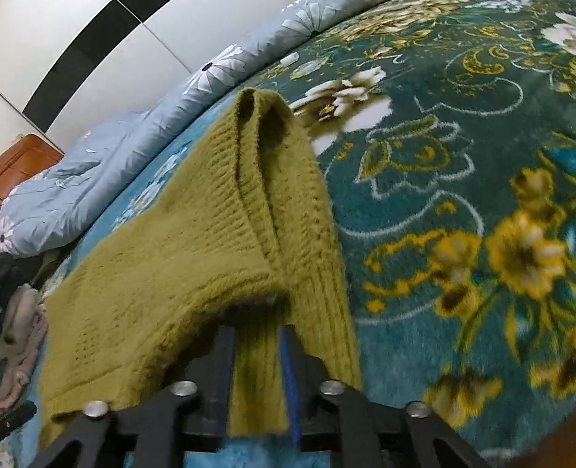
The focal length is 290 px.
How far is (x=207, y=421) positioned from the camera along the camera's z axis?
6.2 centimetres

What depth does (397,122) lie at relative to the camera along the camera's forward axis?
195 mm

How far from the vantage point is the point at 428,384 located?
0.310 ft

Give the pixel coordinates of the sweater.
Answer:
(179,267)

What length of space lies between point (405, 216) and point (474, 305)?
0.06 m

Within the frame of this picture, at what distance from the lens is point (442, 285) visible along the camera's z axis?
115 millimetres

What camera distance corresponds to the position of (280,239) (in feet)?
0.53

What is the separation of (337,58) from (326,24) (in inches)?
11.81

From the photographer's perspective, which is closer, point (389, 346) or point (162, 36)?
point (389, 346)

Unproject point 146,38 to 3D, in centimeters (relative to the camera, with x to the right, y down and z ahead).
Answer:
(-85.3, -130.6, 137.9)

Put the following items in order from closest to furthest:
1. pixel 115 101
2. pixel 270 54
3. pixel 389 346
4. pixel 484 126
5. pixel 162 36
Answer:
pixel 389 346 < pixel 484 126 < pixel 270 54 < pixel 162 36 < pixel 115 101

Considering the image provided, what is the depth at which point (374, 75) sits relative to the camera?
0.27 m

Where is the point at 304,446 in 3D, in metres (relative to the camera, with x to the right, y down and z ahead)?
(0.006, 0.055, 0.061)

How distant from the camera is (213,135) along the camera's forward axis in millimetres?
228

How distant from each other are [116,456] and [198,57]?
202.0cm

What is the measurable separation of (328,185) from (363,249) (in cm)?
6.3

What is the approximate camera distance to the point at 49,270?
0.77 meters

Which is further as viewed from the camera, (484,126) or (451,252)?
(484,126)
